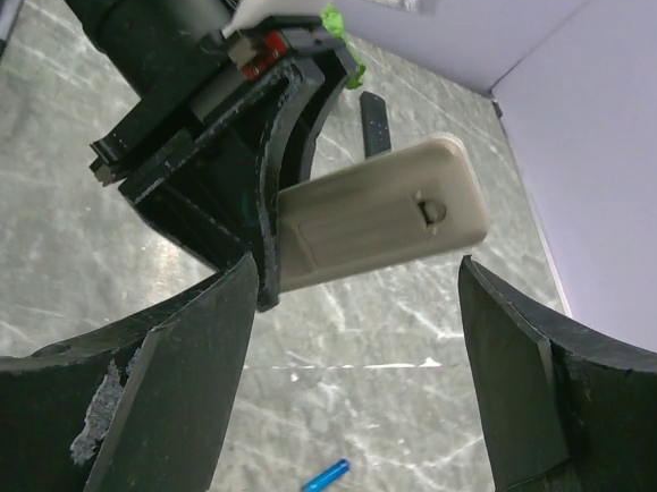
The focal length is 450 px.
sideways offset the blue battery @ (x=342, y=468) vs gripper
(Unit: millimetres) Format: JSON Use signs: + is right.
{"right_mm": -19}
How far off is the blue battery @ (x=342, y=468) from whoever took this picture? (Unit: millimetres) Format: JSON
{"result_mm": 363}
